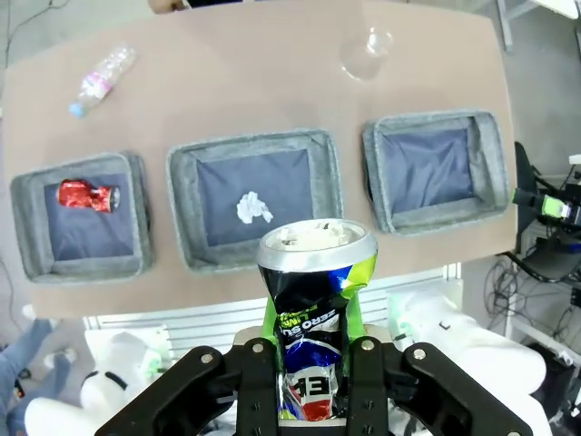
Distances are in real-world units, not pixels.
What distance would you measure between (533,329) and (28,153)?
95.95 inches

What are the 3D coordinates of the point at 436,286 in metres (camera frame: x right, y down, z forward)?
(0.395, 0.178, 0.846)

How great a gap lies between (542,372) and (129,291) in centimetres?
83.8

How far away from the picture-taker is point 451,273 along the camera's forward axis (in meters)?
0.857

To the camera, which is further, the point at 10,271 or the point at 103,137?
the point at 10,271

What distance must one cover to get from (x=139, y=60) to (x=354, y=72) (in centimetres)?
42.8

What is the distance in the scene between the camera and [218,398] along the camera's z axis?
0.100 metres

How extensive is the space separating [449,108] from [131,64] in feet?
2.187

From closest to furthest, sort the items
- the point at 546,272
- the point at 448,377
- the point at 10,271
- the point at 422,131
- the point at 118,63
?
the point at 448,377 → the point at 118,63 → the point at 422,131 → the point at 546,272 → the point at 10,271

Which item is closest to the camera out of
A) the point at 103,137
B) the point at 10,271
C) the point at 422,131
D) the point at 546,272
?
the point at 103,137

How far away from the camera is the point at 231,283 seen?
2.071ft

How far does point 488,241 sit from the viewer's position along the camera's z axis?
692 millimetres

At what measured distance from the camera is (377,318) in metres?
0.843

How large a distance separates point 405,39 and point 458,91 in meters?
0.166

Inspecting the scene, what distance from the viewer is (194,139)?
0.582 meters

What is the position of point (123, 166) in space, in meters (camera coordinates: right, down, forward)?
(-0.324, -0.106, 0.561)

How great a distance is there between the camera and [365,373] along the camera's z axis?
93 millimetres

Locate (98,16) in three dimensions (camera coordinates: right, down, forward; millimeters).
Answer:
(-1008, -1061, 1242)

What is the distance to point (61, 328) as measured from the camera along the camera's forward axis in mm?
1424

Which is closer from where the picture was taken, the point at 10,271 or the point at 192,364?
the point at 192,364

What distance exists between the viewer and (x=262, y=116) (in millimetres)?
592

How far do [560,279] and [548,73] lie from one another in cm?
147.6

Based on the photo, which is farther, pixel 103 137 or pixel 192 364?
pixel 103 137
